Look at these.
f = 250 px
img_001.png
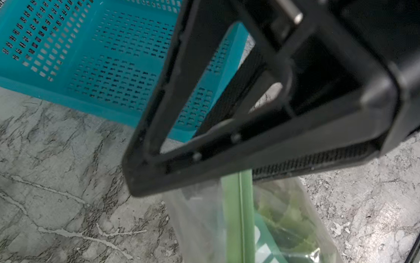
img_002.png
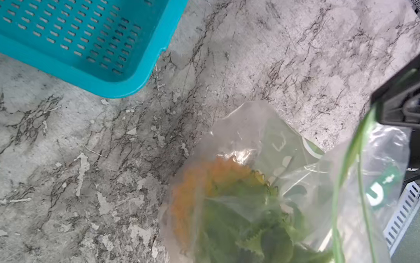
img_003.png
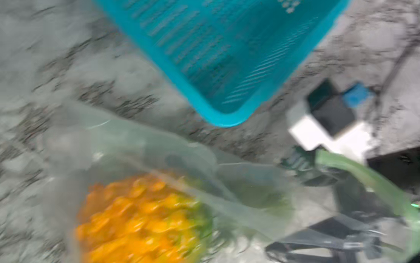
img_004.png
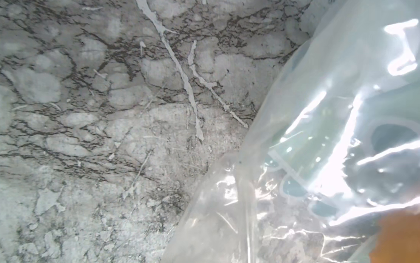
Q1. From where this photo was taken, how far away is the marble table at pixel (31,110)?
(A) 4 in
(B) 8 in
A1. B

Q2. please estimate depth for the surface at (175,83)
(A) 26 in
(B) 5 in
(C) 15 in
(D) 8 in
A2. D

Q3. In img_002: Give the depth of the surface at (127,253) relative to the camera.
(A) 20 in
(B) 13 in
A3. B

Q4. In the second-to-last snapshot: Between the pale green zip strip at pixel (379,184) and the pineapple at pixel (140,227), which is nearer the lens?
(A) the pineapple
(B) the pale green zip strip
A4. B

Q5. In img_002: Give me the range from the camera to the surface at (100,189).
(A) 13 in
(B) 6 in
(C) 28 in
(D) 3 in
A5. A

